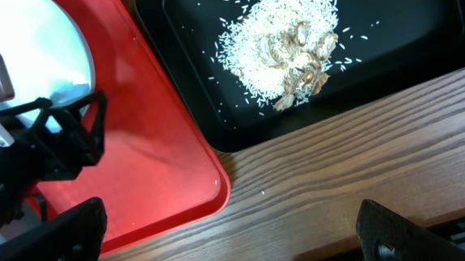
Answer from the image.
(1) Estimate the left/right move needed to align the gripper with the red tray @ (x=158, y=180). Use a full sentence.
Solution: Centering the tool tip on the red tray @ (x=158, y=180) calls for a sideways translation of 0.097 metres left.
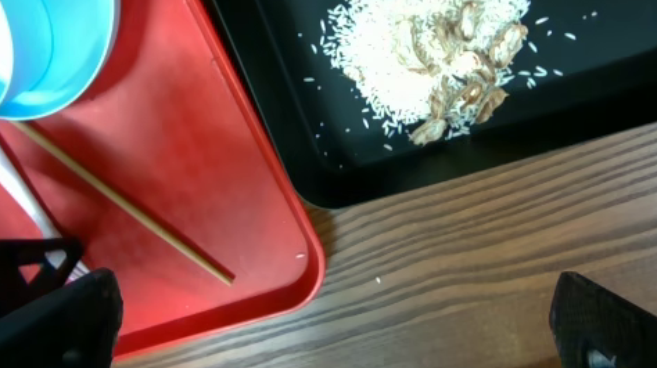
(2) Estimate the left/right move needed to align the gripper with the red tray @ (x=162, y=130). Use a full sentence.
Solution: Centering the tool tip on the red tray @ (x=162, y=130) calls for a sideways translation of 0.125 metres left.
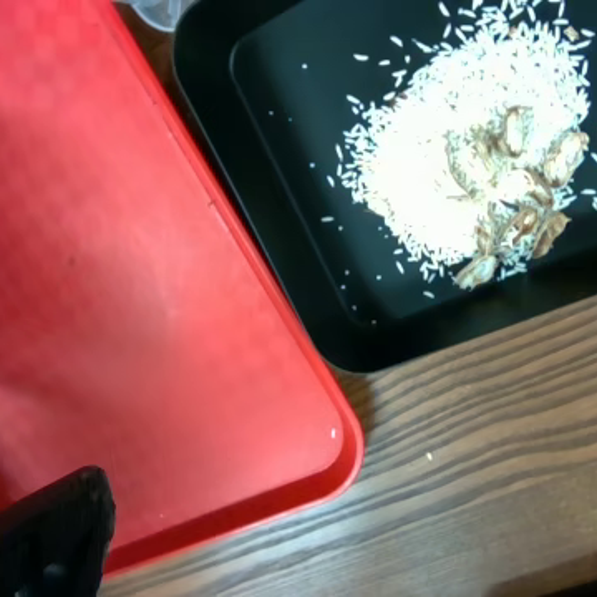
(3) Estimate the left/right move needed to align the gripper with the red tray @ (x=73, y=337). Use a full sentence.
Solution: Centering the tool tip on the red tray @ (x=73, y=337) calls for a sideways translation of 0.190 metres left.
